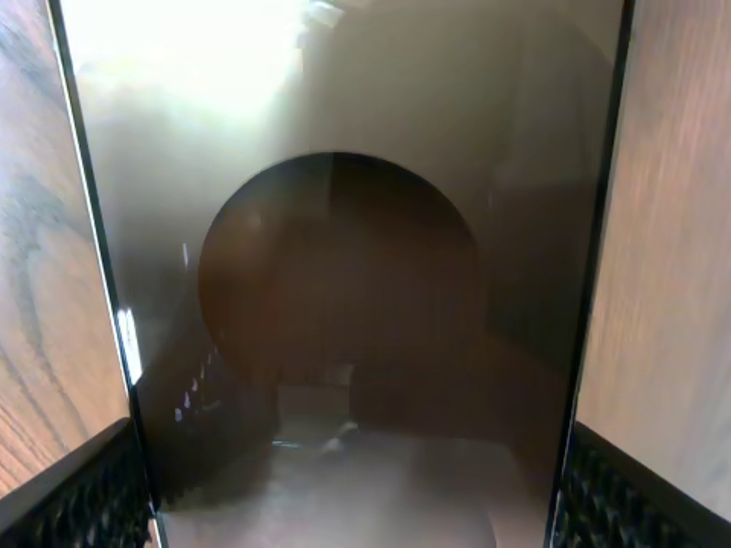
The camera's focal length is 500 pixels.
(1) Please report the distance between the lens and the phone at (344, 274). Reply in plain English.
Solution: Looking through the camera, the phone at (344, 274) is about 0.083 metres away.
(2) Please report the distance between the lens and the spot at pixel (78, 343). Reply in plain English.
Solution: Looking through the camera, the spot at pixel (78, 343) is about 0.230 metres away.
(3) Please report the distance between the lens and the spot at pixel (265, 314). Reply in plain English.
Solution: Looking through the camera, the spot at pixel (265, 314) is about 0.085 metres away.
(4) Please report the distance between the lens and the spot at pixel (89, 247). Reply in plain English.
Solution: Looking through the camera, the spot at pixel (89, 247) is about 0.210 metres away.
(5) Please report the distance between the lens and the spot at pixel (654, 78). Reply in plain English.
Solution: Looking through the camera, the spot at pixel (654, 78) is about 0.271 metres away.
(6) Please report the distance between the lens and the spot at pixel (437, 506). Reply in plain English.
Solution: Looking through the camera, the spot at pixel (437, 506) is about 0.094 metres away.
